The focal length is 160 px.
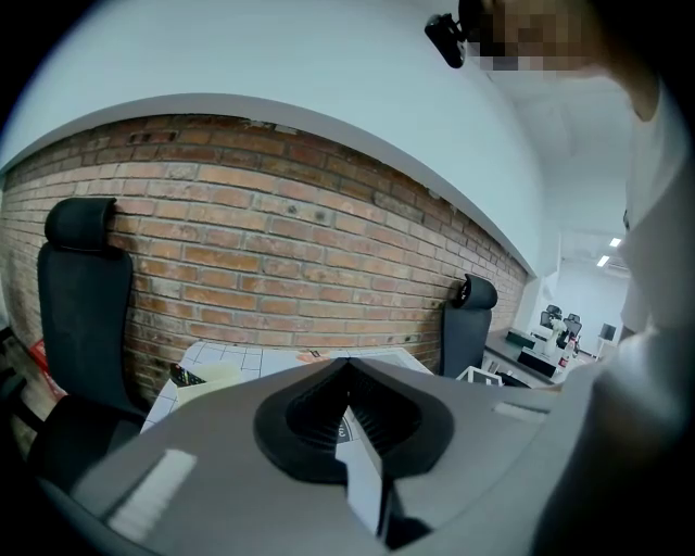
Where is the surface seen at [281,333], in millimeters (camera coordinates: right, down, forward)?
(-211, 184, 498)

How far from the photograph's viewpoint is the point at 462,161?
46.5 cm

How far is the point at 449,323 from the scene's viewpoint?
646 mm

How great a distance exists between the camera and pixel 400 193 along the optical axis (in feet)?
1.802

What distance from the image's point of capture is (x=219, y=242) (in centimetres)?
38.4

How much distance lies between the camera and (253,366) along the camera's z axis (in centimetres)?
38.8

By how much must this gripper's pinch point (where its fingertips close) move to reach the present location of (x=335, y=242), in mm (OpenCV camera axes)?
(-45, -162, 393)

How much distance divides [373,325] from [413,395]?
58.1 centimetres

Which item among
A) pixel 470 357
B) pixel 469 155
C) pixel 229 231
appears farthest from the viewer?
pixel 470 357

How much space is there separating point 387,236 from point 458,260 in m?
0.471

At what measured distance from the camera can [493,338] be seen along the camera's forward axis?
96.8 cm

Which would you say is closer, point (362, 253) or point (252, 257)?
point (252, 257)

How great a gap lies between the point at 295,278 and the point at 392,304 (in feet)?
1.257

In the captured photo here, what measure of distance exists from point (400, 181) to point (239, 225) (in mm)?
554

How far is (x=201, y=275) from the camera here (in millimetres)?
379

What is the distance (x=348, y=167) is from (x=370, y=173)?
8.2cm

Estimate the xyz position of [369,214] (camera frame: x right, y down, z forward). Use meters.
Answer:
(0.077, -0.212, 0.525)

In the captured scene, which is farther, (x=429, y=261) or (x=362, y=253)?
(x=429, y=261)

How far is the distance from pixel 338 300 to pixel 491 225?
82.9 centimetres

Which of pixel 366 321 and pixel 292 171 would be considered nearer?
pixel 292 171

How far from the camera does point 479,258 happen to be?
826 millimetres

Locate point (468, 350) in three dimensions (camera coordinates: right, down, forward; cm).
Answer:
(63.5, 38.0, 69.9)

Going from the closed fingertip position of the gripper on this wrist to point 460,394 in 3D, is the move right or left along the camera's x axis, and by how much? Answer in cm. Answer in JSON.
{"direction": "right", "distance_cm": 4.3}

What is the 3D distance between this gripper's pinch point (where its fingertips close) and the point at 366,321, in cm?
51.3

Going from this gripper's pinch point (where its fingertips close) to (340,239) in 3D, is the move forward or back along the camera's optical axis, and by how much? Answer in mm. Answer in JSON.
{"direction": "forward", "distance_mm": 397}

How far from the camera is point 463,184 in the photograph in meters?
0.484

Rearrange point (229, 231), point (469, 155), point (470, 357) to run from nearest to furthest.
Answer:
point (229, 231) → point (469, 155) → point (470, 357)
